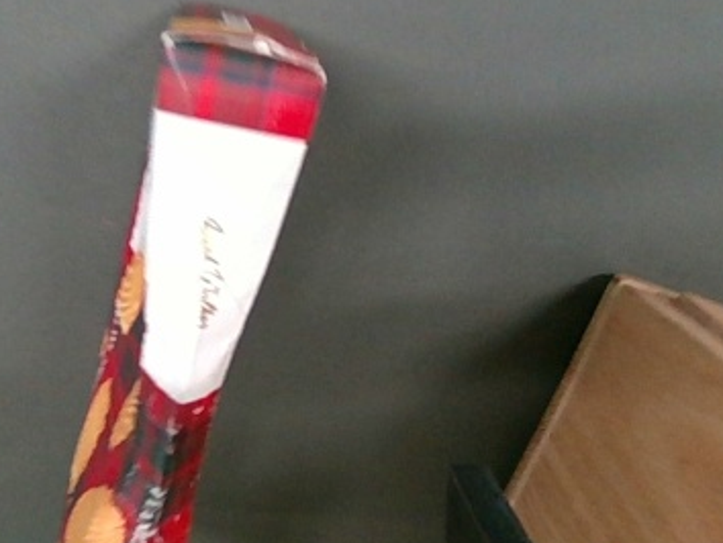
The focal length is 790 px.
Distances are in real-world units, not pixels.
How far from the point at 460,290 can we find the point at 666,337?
0.077 meters

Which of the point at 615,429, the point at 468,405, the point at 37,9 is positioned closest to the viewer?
the point at 37,9

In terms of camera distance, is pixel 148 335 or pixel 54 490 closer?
pixel 148 335

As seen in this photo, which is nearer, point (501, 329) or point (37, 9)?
point (37, 9)

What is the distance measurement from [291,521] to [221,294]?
0.628 ft

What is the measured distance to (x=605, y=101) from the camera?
310 mm

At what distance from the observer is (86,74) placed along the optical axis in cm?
27.5

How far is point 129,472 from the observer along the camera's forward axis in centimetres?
22.1

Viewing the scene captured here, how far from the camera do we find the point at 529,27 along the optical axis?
0.967 feet

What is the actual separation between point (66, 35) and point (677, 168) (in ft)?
0.785

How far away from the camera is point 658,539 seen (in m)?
0.269

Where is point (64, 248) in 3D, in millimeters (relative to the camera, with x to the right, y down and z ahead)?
(-116, -9, 298)

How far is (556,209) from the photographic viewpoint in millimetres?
324

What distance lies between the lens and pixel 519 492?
1.148ft

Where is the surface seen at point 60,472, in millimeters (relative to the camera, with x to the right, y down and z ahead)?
(-130, 87, 334)

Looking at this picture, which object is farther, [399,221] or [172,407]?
[399,221]

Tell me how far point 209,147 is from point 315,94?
2.9 centimetres

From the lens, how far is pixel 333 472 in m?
0.354

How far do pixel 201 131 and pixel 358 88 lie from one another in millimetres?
117

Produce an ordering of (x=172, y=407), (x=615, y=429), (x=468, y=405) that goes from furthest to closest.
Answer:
(x=468, y=405) > (x=615, y=429) > (x=172, y=407)

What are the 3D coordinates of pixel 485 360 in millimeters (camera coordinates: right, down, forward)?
(51, 37, 344)

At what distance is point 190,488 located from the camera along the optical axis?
0.226 m

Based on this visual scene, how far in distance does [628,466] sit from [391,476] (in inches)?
4.19
